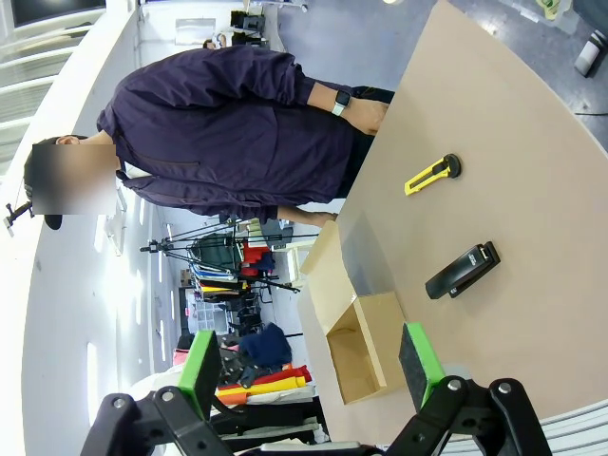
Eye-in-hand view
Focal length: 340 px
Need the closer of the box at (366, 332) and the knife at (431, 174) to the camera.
It looks like the knife is nearer.
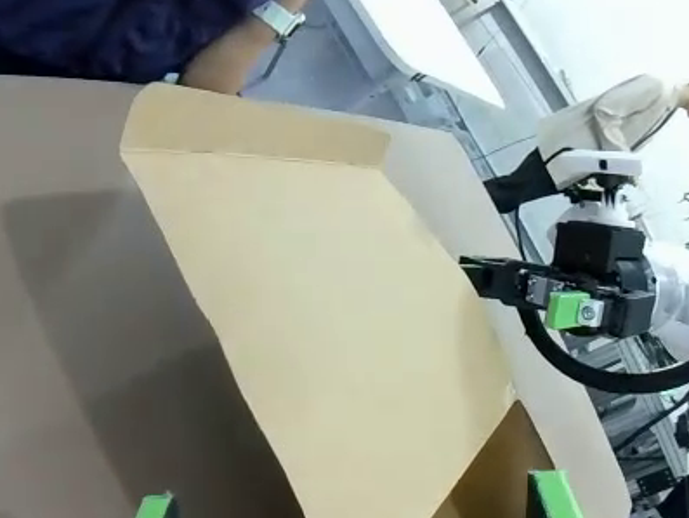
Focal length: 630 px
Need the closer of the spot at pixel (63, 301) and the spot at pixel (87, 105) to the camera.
It looks like the spot at pixel (63, 301) is nearer.
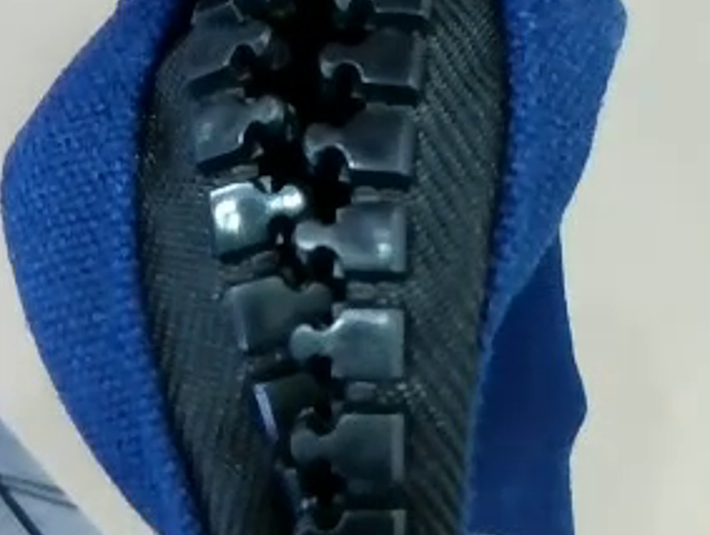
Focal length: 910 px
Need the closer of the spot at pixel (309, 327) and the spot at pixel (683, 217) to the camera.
It looks like the spot at pixel (309, 327) is nearer.
